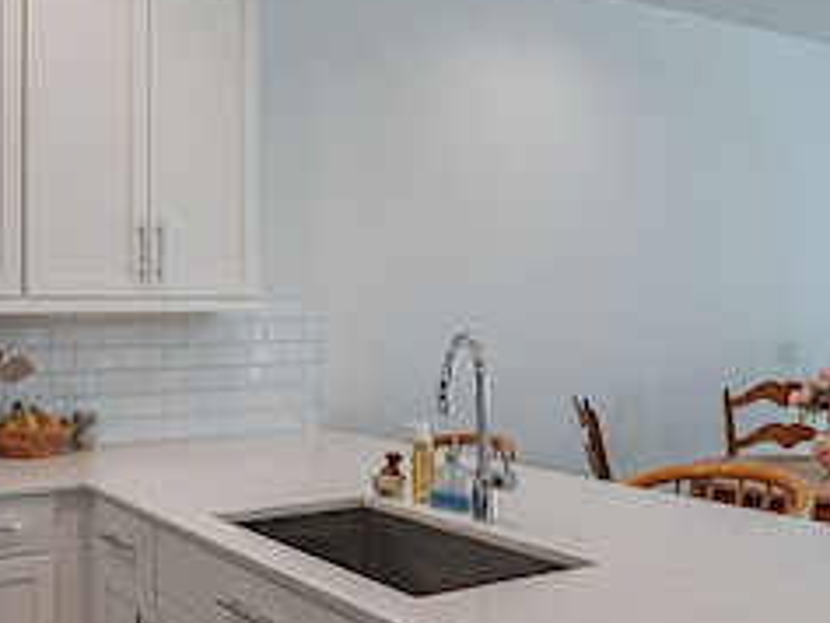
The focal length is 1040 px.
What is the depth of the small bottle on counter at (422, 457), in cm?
233.8
